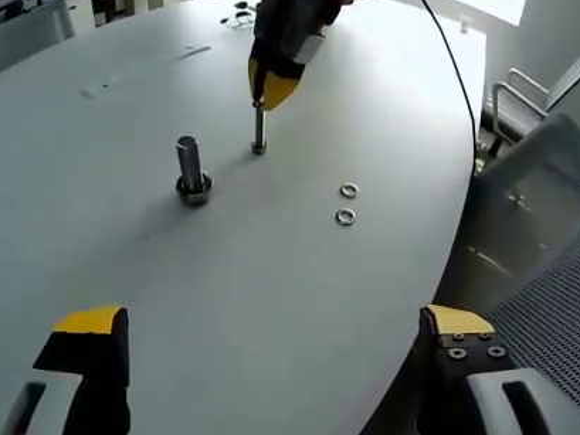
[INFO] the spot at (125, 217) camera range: 10 inches
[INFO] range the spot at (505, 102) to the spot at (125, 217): 67 inches
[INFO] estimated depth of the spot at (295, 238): 10 inches
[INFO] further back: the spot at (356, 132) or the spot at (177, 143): the spot at (356, 132)
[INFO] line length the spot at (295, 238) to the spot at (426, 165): 8 inches
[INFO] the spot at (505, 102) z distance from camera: 47 inches
